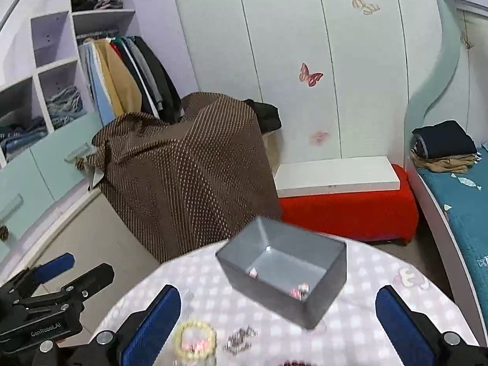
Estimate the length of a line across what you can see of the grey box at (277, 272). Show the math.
True size ≈ 11.1 cm
Opposite edges: (260, 304), (302, 228)
Size in the image = √((302 - 260)² + (304 - 228)²) = 87 px
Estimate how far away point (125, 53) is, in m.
0.80
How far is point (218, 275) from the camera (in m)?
0.37
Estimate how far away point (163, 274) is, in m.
0.39
